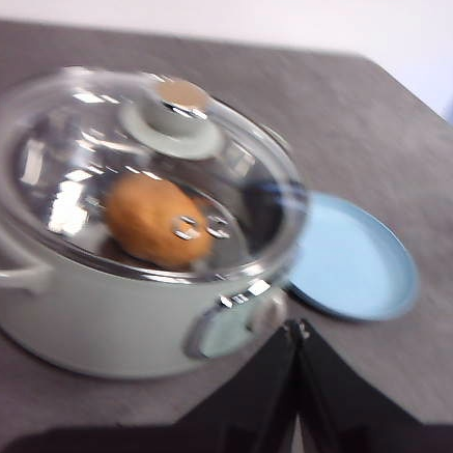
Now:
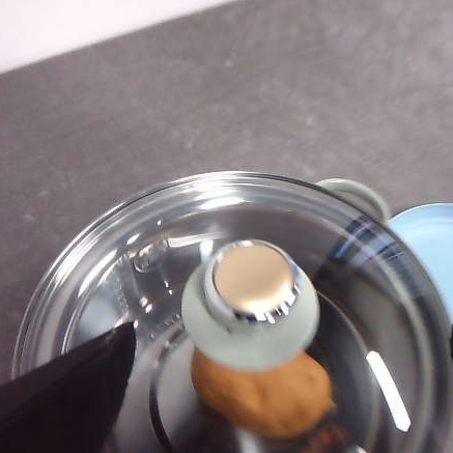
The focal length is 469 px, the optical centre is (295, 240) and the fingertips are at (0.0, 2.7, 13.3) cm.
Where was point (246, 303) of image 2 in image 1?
[170, 100]
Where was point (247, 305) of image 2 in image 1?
[170, 101]
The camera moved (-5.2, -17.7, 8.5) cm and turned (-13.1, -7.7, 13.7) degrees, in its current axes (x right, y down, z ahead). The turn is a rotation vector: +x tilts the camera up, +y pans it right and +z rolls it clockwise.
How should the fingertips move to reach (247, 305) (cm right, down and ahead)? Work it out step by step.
Same point in image 1: (170, 101)
Lens distortion: small
Corrected for the turn = (170, 101) rotated by (13.1, 7.7, -13.7) degrees = (183, 11)
Shift in y = 11 - 305 = -294 px
Pixels from centre = 11 - 240 = -229 px
Depth = (focal length * move down - pixels from centre * move ahead) / shift = (469 * (-17.7) - (-229) * 8.5) / (-294) = (-8301.3 - (-1946.5)) / (-294) = -6354.8 / (-294) = 21.6 cm
Right of the camera = (x - centre x) * depth / focal length = (247 - 295) * 21.6 / 469 = -2.2 cm
Down from the camera = (y - centre y) * depth / focal length = (305 - 240) * 21.6 / 469 = 3.0 cm
Offset = (right, down, depth) - fingertips = (-2.2, 3.0, 21.6) - (0.0, 2.7, 13.3) = (-2.2, 0.3, 8.3) cm
If I closed now, would that point be between the fingertips? no
